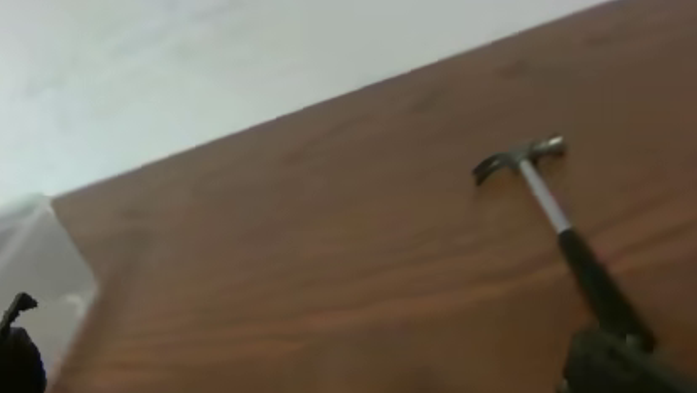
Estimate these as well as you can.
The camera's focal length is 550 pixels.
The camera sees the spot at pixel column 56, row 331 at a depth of 0.407 m.
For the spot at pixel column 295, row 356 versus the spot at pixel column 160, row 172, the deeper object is the spot at pixel column 160, row 172.
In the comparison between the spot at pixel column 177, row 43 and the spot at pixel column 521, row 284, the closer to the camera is the spot at pixel column 521, row 284.
